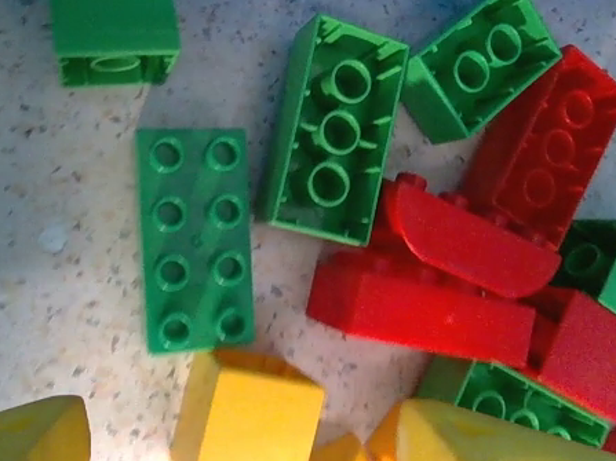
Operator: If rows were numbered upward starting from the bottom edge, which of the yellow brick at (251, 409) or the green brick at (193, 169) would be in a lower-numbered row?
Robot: the yellow brick
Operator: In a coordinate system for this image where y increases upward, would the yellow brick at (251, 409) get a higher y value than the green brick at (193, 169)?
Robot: no
